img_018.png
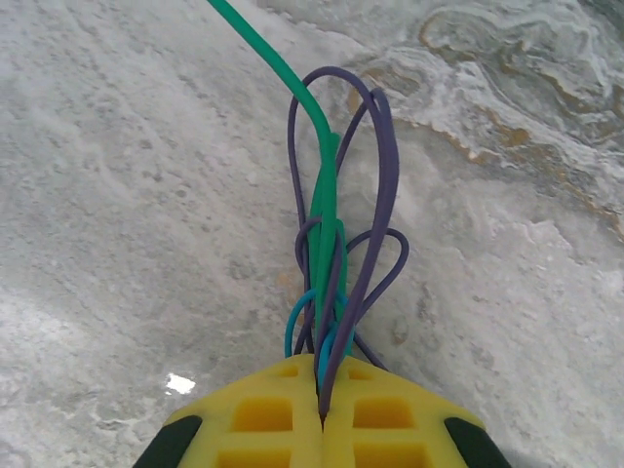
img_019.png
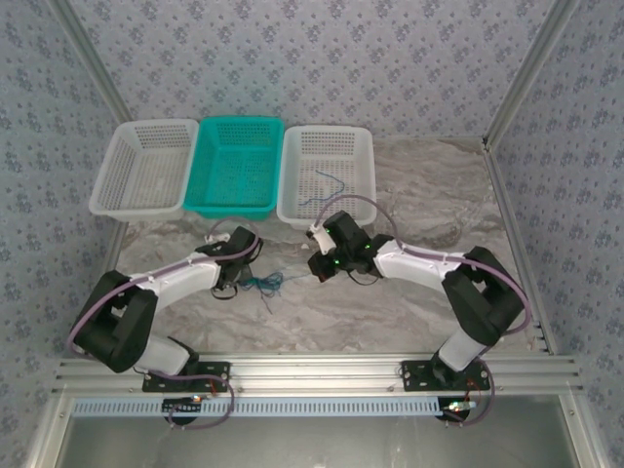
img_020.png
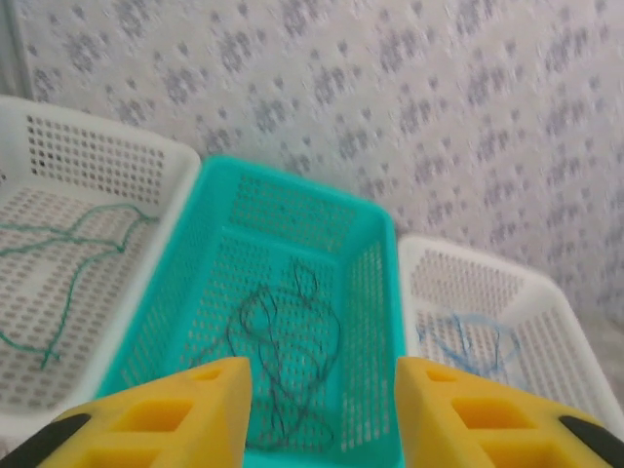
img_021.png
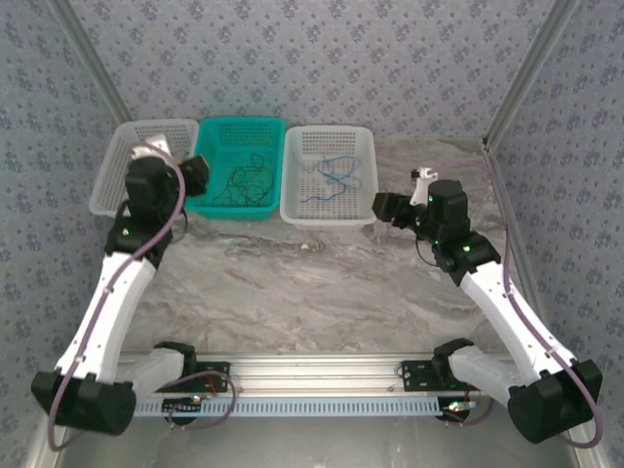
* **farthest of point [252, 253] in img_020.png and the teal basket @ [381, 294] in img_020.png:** point [252, 253] in img_020.png
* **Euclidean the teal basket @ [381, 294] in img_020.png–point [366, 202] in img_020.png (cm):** 14.5
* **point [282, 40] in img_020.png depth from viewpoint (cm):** 43.0
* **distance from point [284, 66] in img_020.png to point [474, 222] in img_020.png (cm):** 37.2
